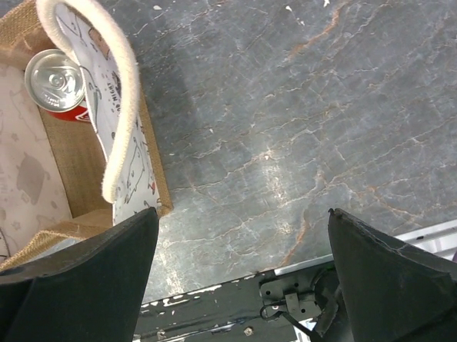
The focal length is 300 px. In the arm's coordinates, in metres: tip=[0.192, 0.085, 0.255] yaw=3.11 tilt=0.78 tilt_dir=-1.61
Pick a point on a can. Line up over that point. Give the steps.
Can: at (51, 77)
Going straight down, the gripper lands at: (241, 178)
Gap right in the picture ~ -0.168 m
Gap up in the picture ~ 0.099 m
Picture right, in the arm's axes = (cos(yaw), sin(yaw)) = (cos(3.11), sin(3.11)) = (-1.000, 0.032)
Picture up, in the arm's axes = (-sin(yaw), cos(yaw)) = (-0.032, -1.000)
Move = gap right * picture right + gap up * picture up = -0.168 * (-1.000, 0.032) + 0.099 * (-0.032, -1.000) = (0.165, -0.104) m
Target = tip + move = (0.192, 0.085) + (0.165, -0.104) = (0.357, -0.019) m
Length of the move = sqrt(0.165**2 + (-0.104)**2) = 0.195 m
Lined up before moving (within 0.02 m)? 0.195 >= 0.02, so no
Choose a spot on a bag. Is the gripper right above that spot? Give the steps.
Bag: at (57, 167)
Going straight down, the gripper lands at: (241, 178)
Gap right in the picture ~ -0.238 m
Gap up in the picture ~ 0.014 m
Picture right, in the arm's axes = (cos(yaw), sin(yaw)) = (cos(3.11), sin(3.11)) = (-1.000, 0.032)
Picture up, in the arm's axes = (-sin(yaw), cos(yaw)) = (-0.032, -1.000)
Move = gap right * picture right + gap up * picture up = -0.238 * (-1.000, 0.032) + 0.014 * (-0.032, -1.000) = (0.238, -0.022) m
Target = tip + move = (0.192, 0.085) + (0.238, -0.022) = (0.430, 0.063) m
Length of the move = sqrt(0.238**2 + (-0.022)**2) = 0.239 m
Lined up (within 0.02 m)? 0.239 >= 0.02, so no
